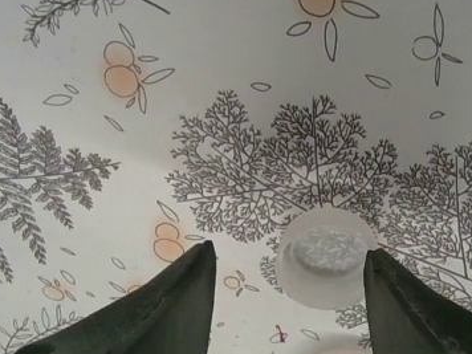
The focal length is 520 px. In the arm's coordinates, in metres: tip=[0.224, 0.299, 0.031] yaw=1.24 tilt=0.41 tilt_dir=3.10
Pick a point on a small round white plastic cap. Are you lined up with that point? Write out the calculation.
Small round white plastic cap: at (324, 247)
Spot straight below the gripper: (299, 220)
Error right in the image ~ 0.009 m
Error up in the image ~ -0.010 m
Image right, in the arm's axes = (cos(yaw), sin(yaw)) = (cos(1.24), sin(1.24)) = (0.325, 0.946)
Image up, in the arm's axes = (-sin(yaw), cos(yaw)) = (-0.946, 0.325)
Move = error right * image right + error up * image up = 0.009 * (0.325, 0.946) + (-0.010) * (-0.946, 0.325) = (0.012, 0.005) m
Goal = tip + move = (0.224, 0.299) + (0.012, 0.005) = (0.236, 0.304) m
Length of the move = sqrt(0.012**2 + 0.005**2) = 0.013 m
Lined up (within 0.02 m)? 0.013 < 0.02, so yes
